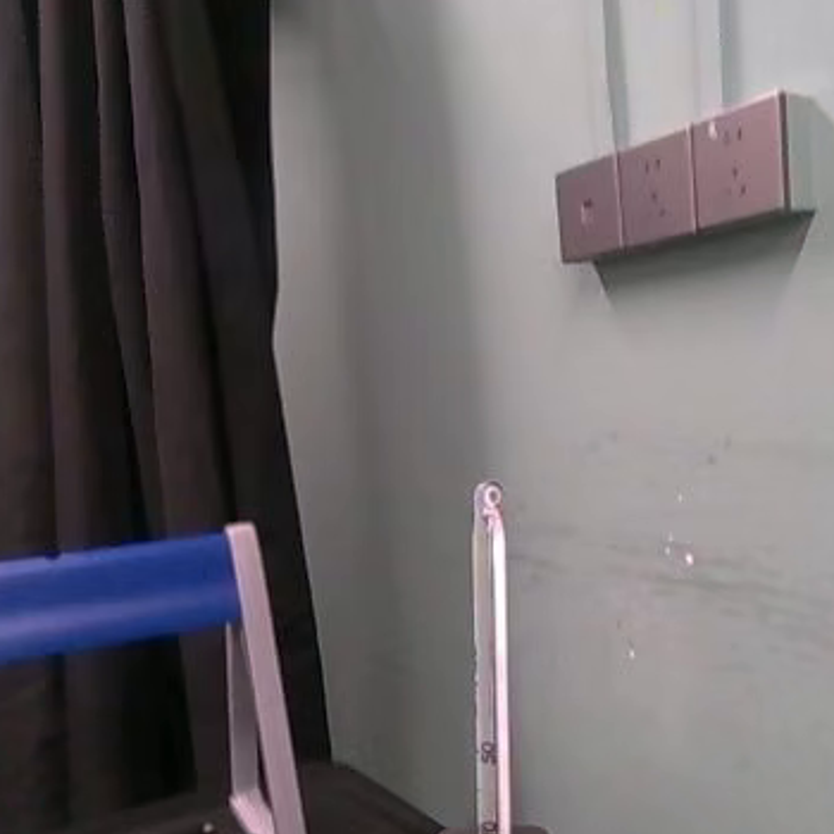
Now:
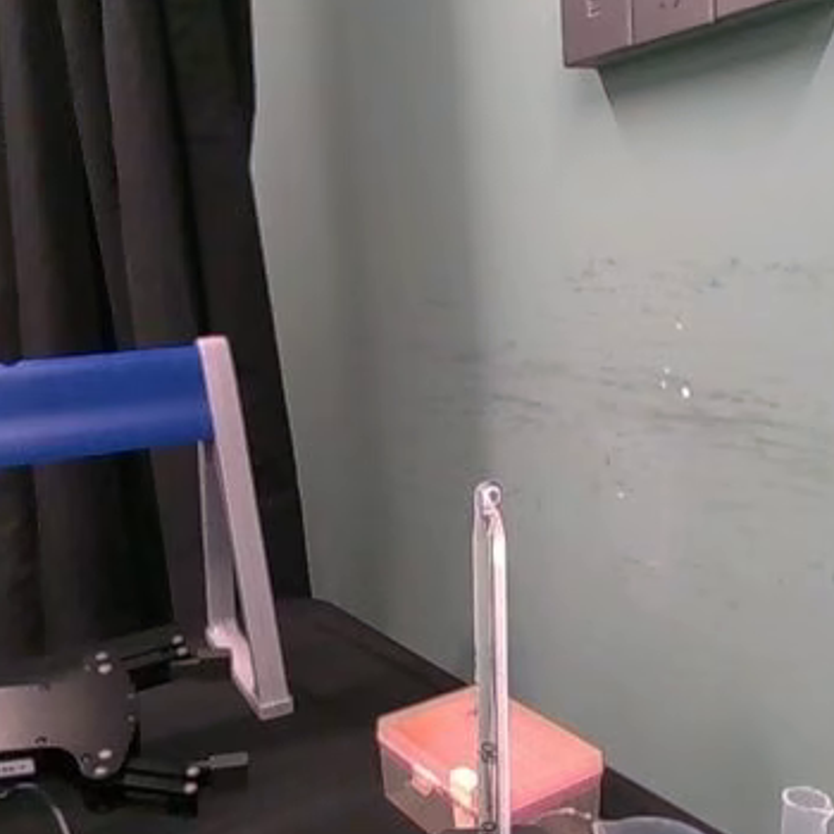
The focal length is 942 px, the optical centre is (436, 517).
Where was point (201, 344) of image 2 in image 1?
[230, 531]
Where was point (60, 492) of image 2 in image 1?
[88, 654]
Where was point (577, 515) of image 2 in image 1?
[590, 673]
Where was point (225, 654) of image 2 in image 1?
out of view
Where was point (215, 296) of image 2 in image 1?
[240, 467]
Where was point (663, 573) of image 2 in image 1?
[676, 732]
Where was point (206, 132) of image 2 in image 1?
[233, 321]
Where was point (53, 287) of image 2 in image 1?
[88, 460]
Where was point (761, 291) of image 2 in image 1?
[754, 468]
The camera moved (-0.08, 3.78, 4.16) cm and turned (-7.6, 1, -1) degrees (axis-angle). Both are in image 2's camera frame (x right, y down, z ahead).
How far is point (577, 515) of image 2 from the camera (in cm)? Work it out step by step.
Same point in image 1: (590, 673)
Lens distortion: small
Corrected for the turn = (590, 673) rotated by (7.6, -1, 1) degrees = (570, 549)
Shift in y = 549 - 515 = 34 px
Pixels from centre = 549 - 517 = 32 px
Depth = (focal length × move down - pixels from centre × move ahead) / shift = (942 × 3.78 - 32 × 4.16) / 34 = (3560.76 - 133.12) / 34 = 3427.64 / 34 = 100.8 cm
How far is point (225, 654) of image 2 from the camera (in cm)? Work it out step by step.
Same point in image 1: out of view, so can't triangulate
Depth by eye ≈ 52.1 cm
